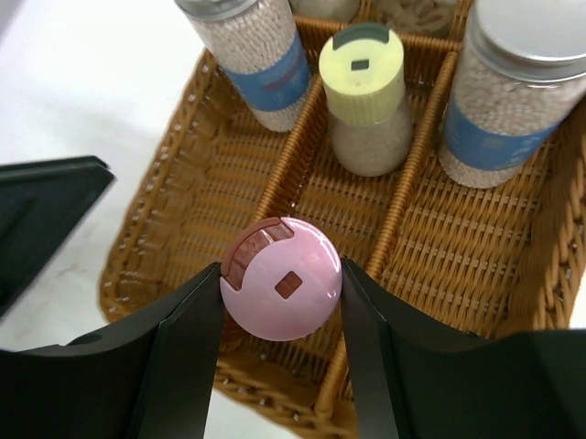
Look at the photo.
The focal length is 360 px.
Could you estimate how far the pink-capped bottle seen at x=280, y=291 is from the camera?
A) 550 mm
B) 1122 mm
C) 132 mm
D) 269 mm

C

Based on this photo, what's the distance between the yellow-capped shaker seen at x=364, y=91 and point x=389, y=400?
A) 162 mm
B) 339 mm
C) 37 mm
D) 78 mm

A

Tell me the distance between the camera and the yellow-capped shaker seen at x=364, y=91.
A) 481 mm
B) 190 mm
C) 303 mm
D) 120 mm

B

